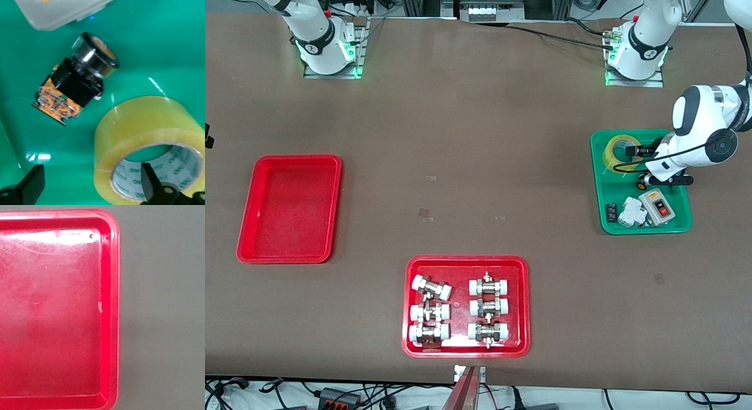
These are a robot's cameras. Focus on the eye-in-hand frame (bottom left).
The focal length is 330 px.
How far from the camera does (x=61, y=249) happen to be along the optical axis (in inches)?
21.03

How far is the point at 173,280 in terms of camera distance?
0.572m

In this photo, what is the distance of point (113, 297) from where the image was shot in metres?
0.536

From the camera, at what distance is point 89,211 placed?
0.515m

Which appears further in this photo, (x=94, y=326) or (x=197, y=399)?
(x=197, y=399)

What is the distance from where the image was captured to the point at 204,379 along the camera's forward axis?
602mm

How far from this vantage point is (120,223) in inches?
21.50

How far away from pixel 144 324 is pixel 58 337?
147mm

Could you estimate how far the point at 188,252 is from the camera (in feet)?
1.870

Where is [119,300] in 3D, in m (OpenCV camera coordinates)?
(0.026, -0.011, 0.561)

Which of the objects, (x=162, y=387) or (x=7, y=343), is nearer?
(x=7, y=343)

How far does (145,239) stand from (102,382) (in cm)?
25.0

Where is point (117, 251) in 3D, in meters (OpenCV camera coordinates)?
(0.022, -0.087, 0.526)

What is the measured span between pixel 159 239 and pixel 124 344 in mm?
182

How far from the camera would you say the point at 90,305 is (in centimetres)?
55.4

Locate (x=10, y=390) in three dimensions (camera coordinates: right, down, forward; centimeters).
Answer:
(-16.0, 14.5, 54.8)

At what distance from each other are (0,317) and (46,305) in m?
0.081

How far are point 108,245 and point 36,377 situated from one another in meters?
0.251

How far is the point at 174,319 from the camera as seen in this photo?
1.905 ft

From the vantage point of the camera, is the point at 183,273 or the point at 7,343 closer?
the point at 7,343

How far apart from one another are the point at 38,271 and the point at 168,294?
8.65 inches
